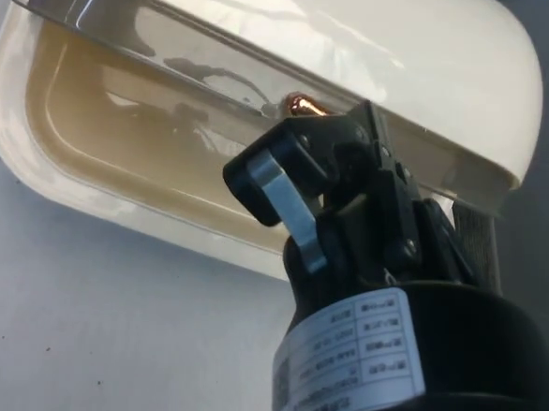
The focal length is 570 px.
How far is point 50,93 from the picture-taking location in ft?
1.555

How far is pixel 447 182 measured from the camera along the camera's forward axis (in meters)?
0.322

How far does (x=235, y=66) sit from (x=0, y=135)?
166 millimetres

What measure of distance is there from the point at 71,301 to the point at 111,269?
0.045 m

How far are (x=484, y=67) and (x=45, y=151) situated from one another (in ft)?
0.876

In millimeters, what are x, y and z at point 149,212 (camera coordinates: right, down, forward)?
(-84, 4, 386)

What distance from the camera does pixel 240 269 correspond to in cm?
56.4

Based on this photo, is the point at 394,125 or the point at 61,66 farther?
the point at 61,66

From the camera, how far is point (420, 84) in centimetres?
28.9

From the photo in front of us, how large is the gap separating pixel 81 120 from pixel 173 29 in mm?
248

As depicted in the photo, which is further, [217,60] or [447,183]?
[447,183]

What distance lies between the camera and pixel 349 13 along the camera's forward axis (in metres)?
0.276

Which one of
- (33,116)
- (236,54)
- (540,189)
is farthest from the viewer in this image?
(540,189)

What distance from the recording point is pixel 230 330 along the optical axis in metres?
0.571

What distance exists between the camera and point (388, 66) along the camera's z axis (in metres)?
0.283

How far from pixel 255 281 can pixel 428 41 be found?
33.6 centimetres

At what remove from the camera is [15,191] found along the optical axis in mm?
498

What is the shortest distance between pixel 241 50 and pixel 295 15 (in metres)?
0.030

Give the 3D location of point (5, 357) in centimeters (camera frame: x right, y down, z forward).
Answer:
(-24.0, 13.5, 51.6)

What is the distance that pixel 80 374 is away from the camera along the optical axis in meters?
0.536

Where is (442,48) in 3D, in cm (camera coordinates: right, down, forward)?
(8.7, -8.1, 29.5)

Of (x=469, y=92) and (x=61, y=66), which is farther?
(x=61, y=66)

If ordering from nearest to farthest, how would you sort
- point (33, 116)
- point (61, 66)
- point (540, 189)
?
point (33, 116), point (61, 66), point (540, 189)
